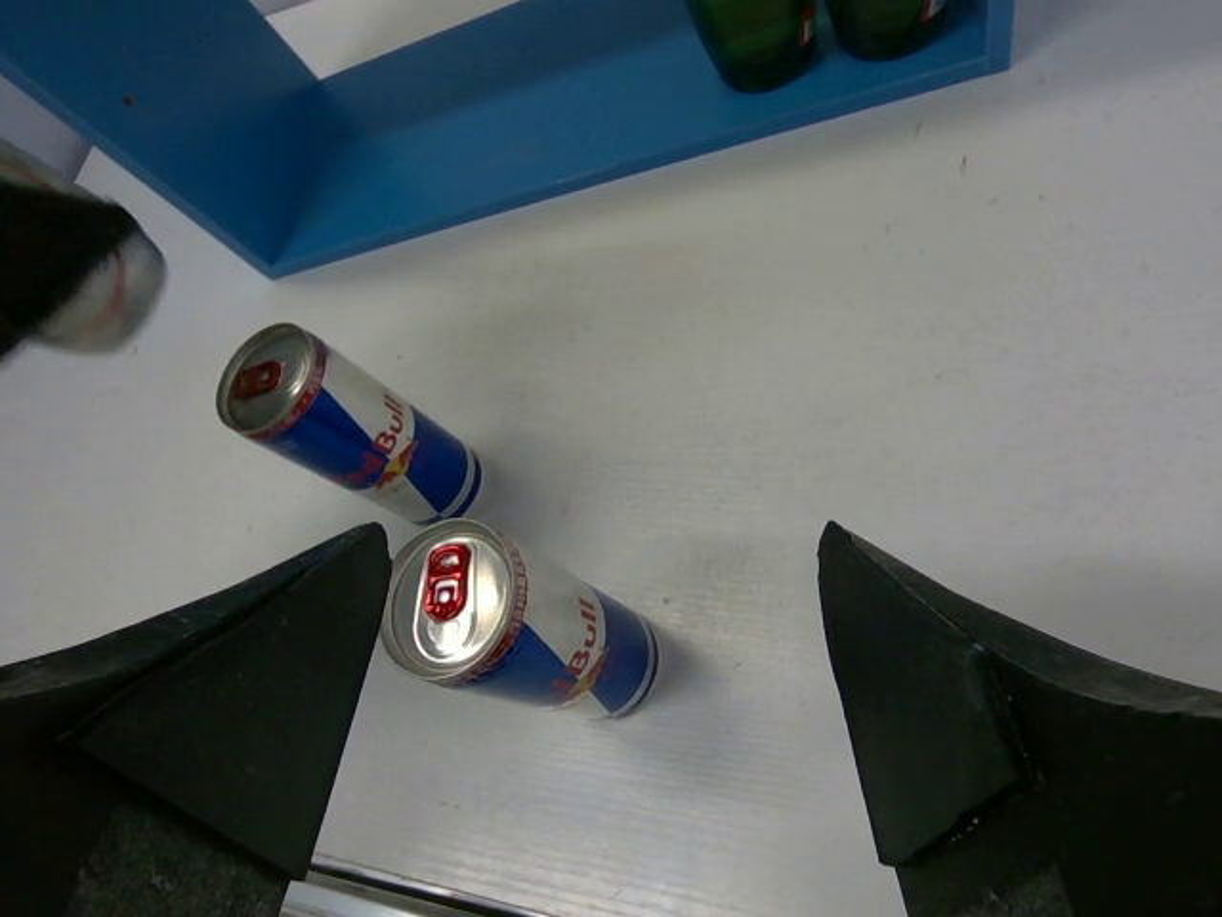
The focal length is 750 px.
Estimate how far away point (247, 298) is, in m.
0.568
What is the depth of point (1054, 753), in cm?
6.7
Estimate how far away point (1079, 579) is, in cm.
28.9
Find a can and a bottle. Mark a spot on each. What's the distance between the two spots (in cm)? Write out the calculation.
Can: pixel (291, 392), depth ~ 30.3 cm
Bottle: pixel (757, 39), depth ~ 40.7 cm
Gap in the image plane ~ 28.9 cm
Depth gap = 40.7 - 30.3 = 10.4 cm
Distance = sqrt(gap in the image plane**2 + depth gap**2) = sqrt(28.9**2 + 10.4**2) = 30.7 cm
